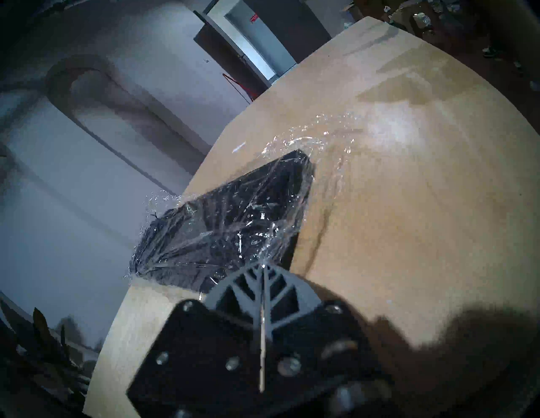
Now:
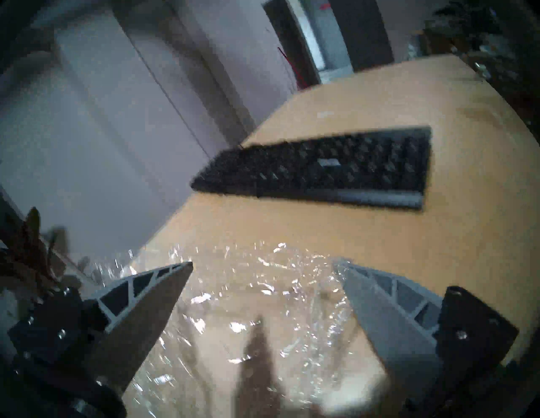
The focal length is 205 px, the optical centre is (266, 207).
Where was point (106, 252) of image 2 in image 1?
hidden
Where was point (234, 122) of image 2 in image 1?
[203, 160]
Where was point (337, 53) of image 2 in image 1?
[280, 57]
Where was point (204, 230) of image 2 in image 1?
[128, 328]
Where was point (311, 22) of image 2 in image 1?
[247, 36]
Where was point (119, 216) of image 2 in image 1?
[119, 290]
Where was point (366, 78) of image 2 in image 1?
[282, 83]
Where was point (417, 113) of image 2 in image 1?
[309, 117]
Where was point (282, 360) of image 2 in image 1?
out of view
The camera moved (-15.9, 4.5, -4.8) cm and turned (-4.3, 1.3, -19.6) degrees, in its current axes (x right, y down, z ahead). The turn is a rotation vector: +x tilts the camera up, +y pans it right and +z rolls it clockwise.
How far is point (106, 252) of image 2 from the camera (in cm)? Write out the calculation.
Match in image 1: hidden, so can't triangulate
Estimated depth ≈ 132.7 cm
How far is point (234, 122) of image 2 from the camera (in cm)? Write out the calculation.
Match in image 1: (203, 160)
Lens distortion: small
Corrected for the turn = (203, 160) rotated by (4.3, -1.3, 19.6) degrees = (219, 123)
Parallax in x = 219 - 234 = -15 px
Pixels from centre = 219 - 266 = -47 px
Depth = (focal length × move right - pixels from centre × move ahead) / parallax = (205 × (-15.9) - (-47) × (-4.8)) / (-15) = (-3259.5 - 225.6) / (-15) = -3485.1 / (-15) = 232.3 cm
